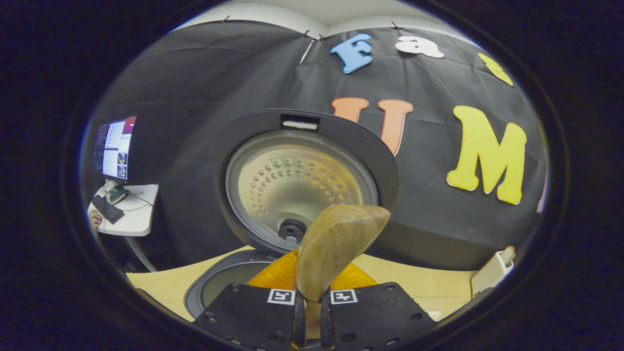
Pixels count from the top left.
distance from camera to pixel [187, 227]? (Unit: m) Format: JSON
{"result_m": 0.756}

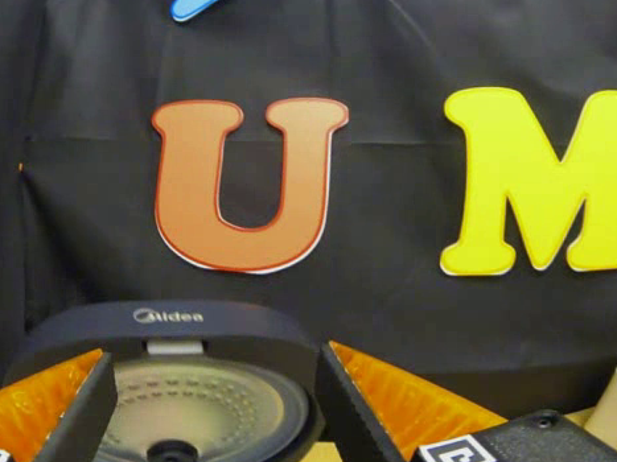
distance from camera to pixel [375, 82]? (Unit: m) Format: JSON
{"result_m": 0.556}

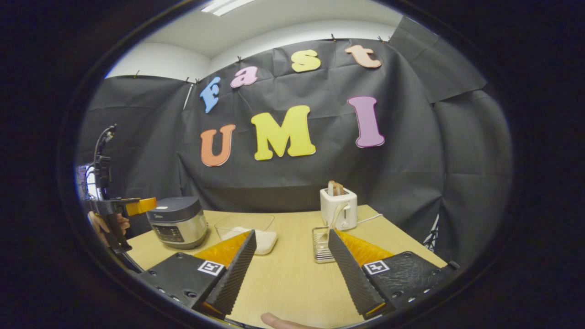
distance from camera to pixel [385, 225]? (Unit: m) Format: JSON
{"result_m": 0.510}

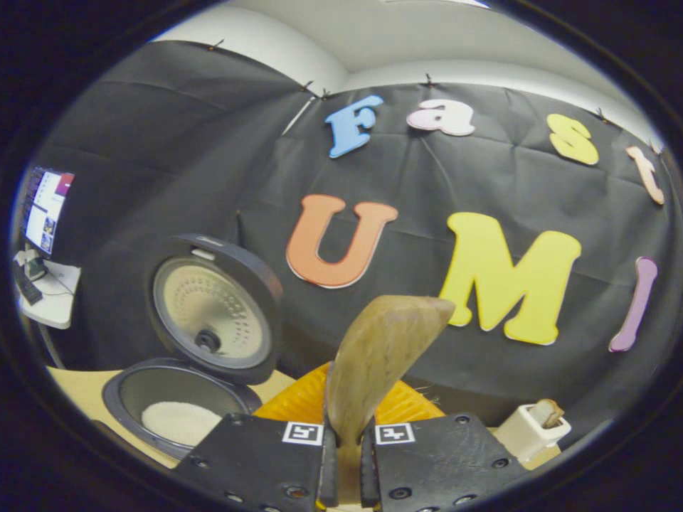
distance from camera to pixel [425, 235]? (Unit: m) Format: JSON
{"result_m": 0.571}

